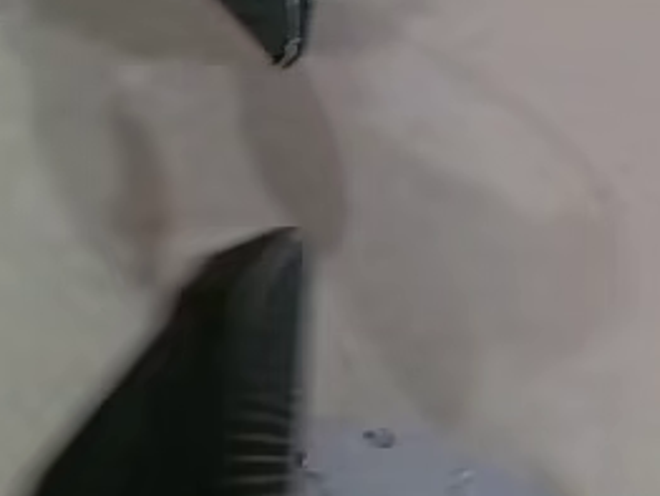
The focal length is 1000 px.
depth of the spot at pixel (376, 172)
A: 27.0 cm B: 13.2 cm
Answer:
A
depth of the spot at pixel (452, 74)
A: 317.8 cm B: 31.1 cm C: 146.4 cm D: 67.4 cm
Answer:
B
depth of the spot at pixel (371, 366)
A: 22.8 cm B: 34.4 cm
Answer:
A
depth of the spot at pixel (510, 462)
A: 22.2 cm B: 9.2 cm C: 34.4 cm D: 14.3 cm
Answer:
A
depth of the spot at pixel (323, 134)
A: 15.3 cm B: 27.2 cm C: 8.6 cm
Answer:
B
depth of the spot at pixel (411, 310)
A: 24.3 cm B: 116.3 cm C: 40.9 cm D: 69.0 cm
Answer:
A
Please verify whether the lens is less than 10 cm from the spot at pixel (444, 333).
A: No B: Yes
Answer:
A
